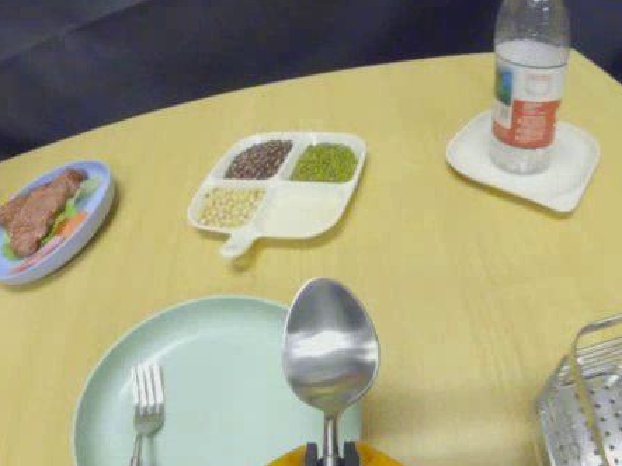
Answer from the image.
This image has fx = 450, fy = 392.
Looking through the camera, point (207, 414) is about 276mm away.
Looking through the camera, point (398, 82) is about 591mm away.
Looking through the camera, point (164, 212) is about 469mm away.
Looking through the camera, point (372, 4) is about 689mm away.
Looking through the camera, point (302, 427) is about 256mm away.
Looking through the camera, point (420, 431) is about 244mm away.
